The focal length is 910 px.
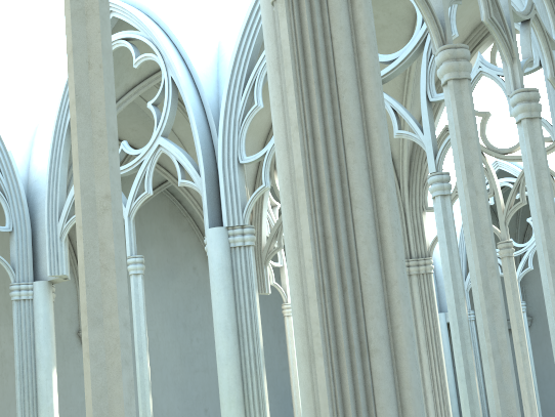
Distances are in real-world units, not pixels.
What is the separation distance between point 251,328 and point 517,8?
4.69 metres

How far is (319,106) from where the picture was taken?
460 centimetres

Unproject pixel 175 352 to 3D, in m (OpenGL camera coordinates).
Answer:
(-2.41, -3.43, -21.50)

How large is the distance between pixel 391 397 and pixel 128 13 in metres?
9.52

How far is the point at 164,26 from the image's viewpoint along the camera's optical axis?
41.1ft

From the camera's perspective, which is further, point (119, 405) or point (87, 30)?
point (87, 30)

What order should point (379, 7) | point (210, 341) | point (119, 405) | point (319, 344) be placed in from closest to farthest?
point (119, 405), point (319, 344), point (379, 7), point (210, 341)

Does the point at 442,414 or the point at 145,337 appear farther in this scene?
the point at 442,414

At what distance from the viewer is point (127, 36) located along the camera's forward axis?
12.7 metres

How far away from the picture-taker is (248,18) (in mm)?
11279

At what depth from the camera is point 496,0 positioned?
7.33m

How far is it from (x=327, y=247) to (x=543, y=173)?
3304 mm

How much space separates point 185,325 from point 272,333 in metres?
3.42

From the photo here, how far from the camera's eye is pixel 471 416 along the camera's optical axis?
895 centimetres

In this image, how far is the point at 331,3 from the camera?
4.75 m

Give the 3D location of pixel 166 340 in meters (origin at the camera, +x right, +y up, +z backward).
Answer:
(-2.61, -3.11, -21.35)

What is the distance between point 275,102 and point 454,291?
16.1ft

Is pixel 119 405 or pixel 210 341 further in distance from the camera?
pixel 210 341

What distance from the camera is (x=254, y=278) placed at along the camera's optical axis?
10.9 m

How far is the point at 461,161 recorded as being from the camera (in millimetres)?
6087

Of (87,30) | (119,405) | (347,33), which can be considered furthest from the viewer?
(347,33)

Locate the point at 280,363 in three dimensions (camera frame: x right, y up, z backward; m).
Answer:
(0.07, -4.20, -24.58)

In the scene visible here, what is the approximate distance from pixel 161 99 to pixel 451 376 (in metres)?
13.3
